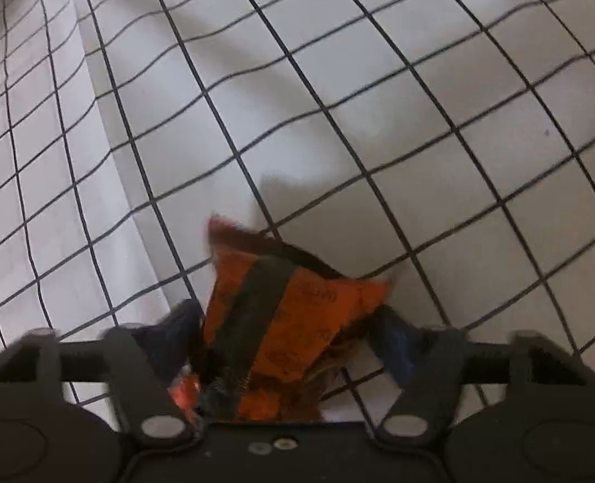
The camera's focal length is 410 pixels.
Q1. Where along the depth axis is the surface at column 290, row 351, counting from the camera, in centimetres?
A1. 12.2 centimeters

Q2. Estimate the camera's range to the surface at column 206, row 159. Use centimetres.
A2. 18.1 centimeters

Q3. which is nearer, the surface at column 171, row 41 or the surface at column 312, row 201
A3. the surface at column 312, row 201

